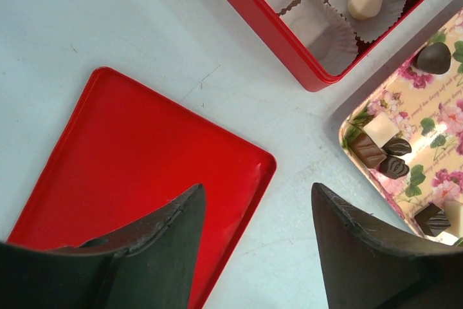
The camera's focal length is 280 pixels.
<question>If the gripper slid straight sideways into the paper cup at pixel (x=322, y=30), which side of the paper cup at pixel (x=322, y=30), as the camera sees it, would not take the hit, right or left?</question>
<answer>Right.</answer>
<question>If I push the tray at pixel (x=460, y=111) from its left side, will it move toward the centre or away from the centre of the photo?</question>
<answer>Away from the centre.</answer>
